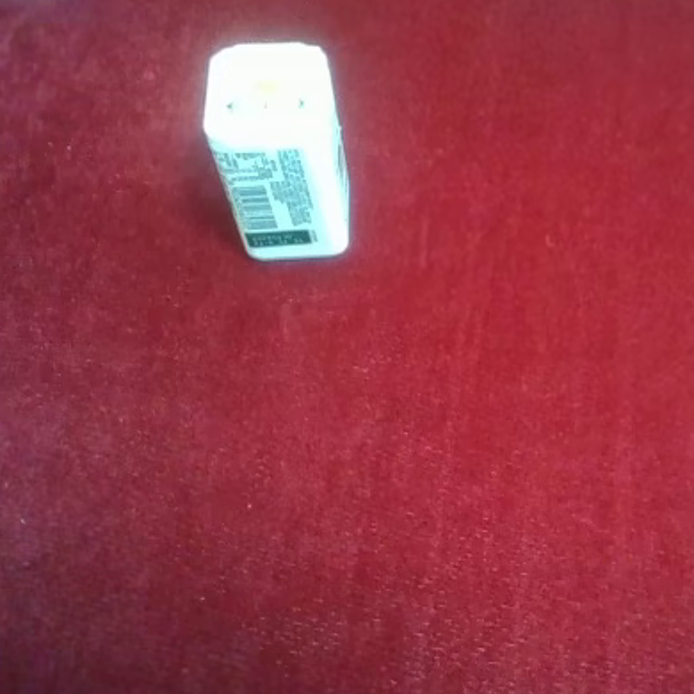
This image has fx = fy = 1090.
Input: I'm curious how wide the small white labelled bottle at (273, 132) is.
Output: approx. 0.047 metres
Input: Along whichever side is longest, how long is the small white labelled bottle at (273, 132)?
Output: approx. 0.087 metres
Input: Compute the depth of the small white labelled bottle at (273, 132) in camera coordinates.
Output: approx. 0.383 metres
